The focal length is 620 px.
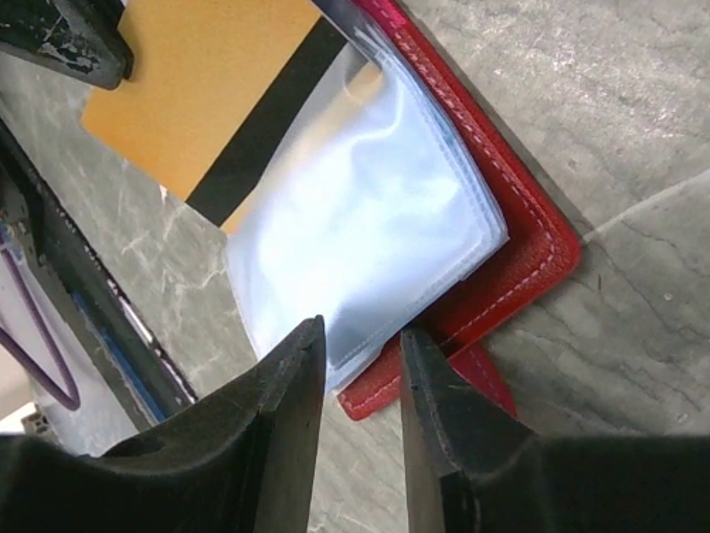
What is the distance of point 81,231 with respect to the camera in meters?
0.361

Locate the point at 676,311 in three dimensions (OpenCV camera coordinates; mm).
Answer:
(55, 8, 102)

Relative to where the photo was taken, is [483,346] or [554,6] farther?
[483,346]

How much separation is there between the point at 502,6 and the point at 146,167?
0.370 feet

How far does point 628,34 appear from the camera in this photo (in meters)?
0.091

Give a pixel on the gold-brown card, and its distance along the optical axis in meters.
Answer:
[199, 77], 0.149 meters

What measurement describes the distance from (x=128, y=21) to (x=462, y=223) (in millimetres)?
94

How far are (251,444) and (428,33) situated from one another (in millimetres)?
84

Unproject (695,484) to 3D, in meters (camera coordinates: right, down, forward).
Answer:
(0.018, 0.011, 0.031)

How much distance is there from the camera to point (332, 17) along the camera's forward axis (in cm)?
12.7

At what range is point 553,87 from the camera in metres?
0.104

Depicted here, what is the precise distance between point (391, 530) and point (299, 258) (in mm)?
109

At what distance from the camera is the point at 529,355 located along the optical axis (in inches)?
5.18

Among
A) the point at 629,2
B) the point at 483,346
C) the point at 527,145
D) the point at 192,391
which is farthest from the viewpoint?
the point at 192,391

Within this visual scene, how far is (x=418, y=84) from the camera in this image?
12.0 centimetres

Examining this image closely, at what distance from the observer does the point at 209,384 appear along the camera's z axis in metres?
0.295

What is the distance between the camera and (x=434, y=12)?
0.117 metres

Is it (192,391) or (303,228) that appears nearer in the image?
(303,228)

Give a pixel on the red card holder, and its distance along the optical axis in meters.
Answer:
(523, 238), 0.116 meters
